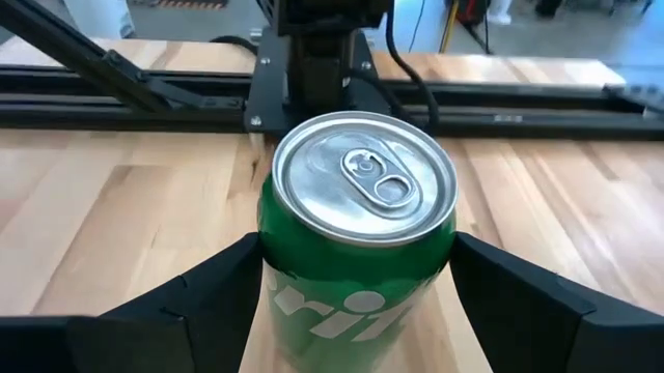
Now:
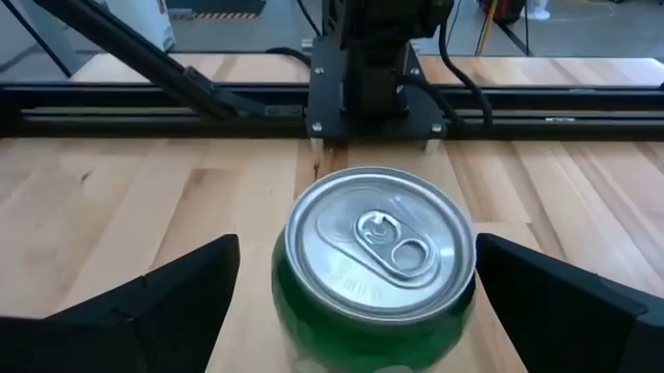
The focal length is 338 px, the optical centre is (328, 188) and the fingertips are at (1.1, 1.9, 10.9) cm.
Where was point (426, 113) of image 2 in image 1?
[373, 108]
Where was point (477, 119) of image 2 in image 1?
[425, 116]
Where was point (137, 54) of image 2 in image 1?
[47, 34]
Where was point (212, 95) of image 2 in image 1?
[139, 84]
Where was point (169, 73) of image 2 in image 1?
[85, 56]
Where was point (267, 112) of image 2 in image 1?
[202, 104]
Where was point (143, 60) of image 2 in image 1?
[54, 41]
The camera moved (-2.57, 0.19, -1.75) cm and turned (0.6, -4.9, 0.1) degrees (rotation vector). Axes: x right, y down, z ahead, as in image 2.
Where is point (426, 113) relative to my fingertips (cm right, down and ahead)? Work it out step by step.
Match in image 1: (373, 108)
Lens distortion: small
Without the rotation = (373, 108) rotated by (-0.6, 4.9, -0.1) degrees = (403, 110)
Shift in x = 403 - 426 = -23 px
Pixels from centre = 403 - 328 = 75 px
Depth = (focal length * move right - pixels from centre * move ahead) / shift = (338 * (-2.57) - 75 * (-1.75)) / (-23) = (-868.66 - (-131.25)) / (-23) = -737.41 / (-23) = 32.1 cm
Right of the camera = (x - centre x) * depth / focal length = (426 - 328) * 32.1 / 338 = 9.3 cm
Down from the camera = (y - centre y) * depth / focal length = (113 - 188) * 32.1 / 338 = -7.1 cm
From the fingertips = (right, down, depth) - fingertips = (9.3, -7.1, 32.1) - (1.1, 1.9, 10.9) = (8.2, -9.0, 21.2) cm
If I closed now, would that point be between the fingertips? no
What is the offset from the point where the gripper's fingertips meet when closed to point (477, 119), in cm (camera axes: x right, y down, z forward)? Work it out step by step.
Match in image 1: (425, 116)
Lens distortion: small
Without the rotation = (425, 116) rotated by (-0.6, 4.9, -0.1) degrees = (457, 117)
Shift in x = 457 - 477 = -20 px
Pixels from centre = 457 - 328 = 129 px
Depth = (focal length * move right - pixels from centre * move ahead) / shift = (338 * (-2.57) - 129 * (-1.75)) / (-20) = (-868.66 - (-225.75)) / (-20) = -642.91 / (-20) = 32.1 cm
Right of the camera ~ 14.3 cm
Down from the camera ~ -6.6 cm
From the fingertips = (right, down, depth) - fingertips = (14.3, -6.6, 32.1) - (1.1, 1.9, 10.9) = (13.2, -8.5, 21.2) cm
If I closed now, would that point be between the fingertips? no
